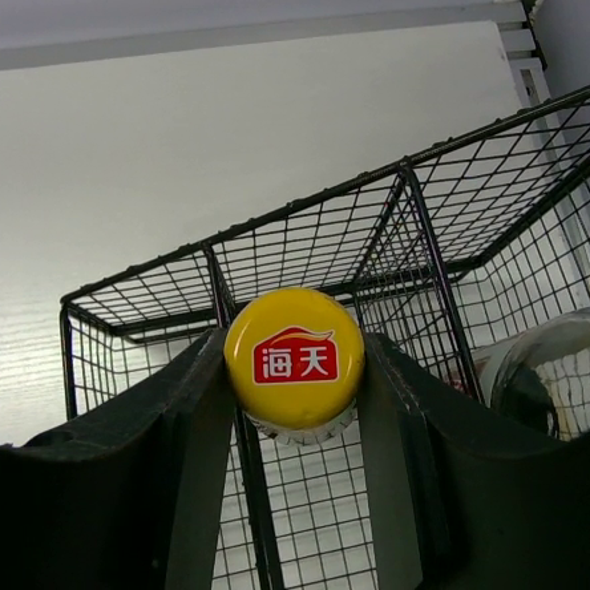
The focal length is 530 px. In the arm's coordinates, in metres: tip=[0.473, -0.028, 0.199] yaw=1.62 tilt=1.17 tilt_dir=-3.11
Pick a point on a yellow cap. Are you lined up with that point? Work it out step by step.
Yellow cap: pixel (294, 344)
Spot straight below the gripper: (294, 342)
Gap right in the image ≈ -0.001 m
Gap up in the image ≈ -0.006 m
Image right, in the arm's axes = (cos(yaw), sin(yaw)) = (cos(1.62), sin(1.62)) = (-0.049, 0.999)
Image up, in the arm's axes = (-sin(yaw), cos(yaw)) = (-0.999, -0.049)
Move = gap right × image right + gap up × image up = -0.001 × (-0.049, 0.999) + (-0.006) × (-0.999, -0.049) = (0.006, -0.001) m
Target = tip + move = (0.473, -0.028) + (0.006, -0.001) = (0.479, -0.029) m
Distance to move = √(0.006² + (-0.001)²) = 0.006 m
Lined up (within 0.02 m)? 0.006 < 0.02, so yes
